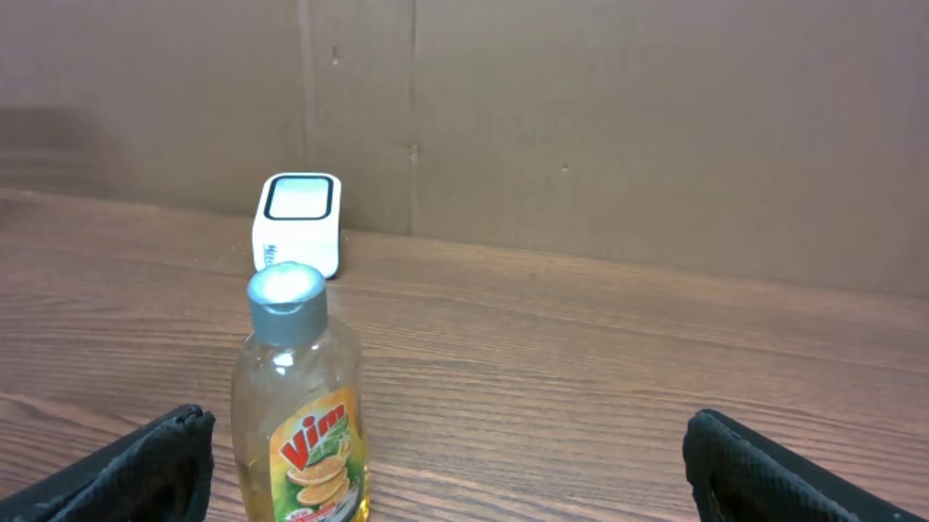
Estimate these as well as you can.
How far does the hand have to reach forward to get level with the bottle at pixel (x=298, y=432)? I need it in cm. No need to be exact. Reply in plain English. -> The approach depth from the fingertips to the bottle at pixel (x=298, y=432) is about 8 cm.
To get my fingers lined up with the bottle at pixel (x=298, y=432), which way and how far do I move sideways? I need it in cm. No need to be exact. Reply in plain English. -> Compared with the fingertips, the bottle at pixel (x=298, y=432) sits off to the side by 7 cm left.
